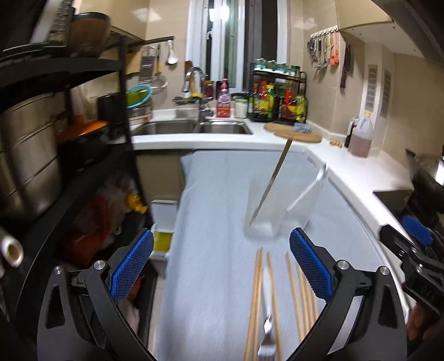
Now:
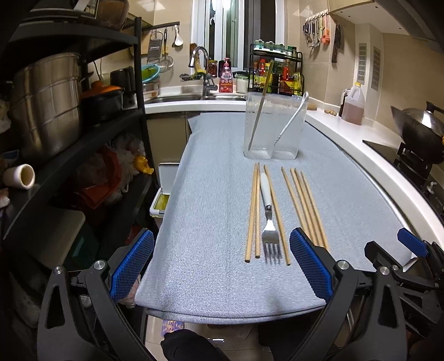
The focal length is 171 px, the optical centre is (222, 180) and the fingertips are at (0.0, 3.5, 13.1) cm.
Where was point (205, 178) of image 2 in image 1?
[200, 276]
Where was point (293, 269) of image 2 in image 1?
out of view
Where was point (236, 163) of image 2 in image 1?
[235, 251]
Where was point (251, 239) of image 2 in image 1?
[248, 359]
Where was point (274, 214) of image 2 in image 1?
[273, 326]
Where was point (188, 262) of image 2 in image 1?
out of view
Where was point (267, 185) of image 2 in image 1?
[269, 287]
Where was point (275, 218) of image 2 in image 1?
[274, 330]
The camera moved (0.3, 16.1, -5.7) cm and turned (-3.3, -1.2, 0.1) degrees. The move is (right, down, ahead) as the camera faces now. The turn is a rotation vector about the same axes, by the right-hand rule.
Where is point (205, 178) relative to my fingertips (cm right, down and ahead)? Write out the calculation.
In image 1: (200, 276)
Lens distortion: too large to triangulate
Depth ≈ 33.6 cm
Right of the camera = (x - centre x) × depth / focal length = (205 - 222) × 33.6 / 171 = -3.3 cm
Down from the camera = (y - centre y) × depth / focal length = (178 - 180) × 33.6 / 171 = -0.4 cm
Offset = (right, down, depth) - fingertips = (-3.3, -0.4, 33.6) - (0.0, 3.5, 13.1) = (-3.3, -3.9, 20.5) cm
Between the fingers? no
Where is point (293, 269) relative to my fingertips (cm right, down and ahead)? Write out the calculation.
In image 1: out of view, so can't triangulate
Depth ≈ 17.9 cm
Right of the camera ≈ 8.8 cm
Down from the camera ≈ 11.0 cm
Offset = (right, down, depth) - fingertips = (8.8, 11.0, 17.9) - (0.0, 3.5, 13.1) = (8.8, 7.5, 4.8) cm
Between the fingers? no
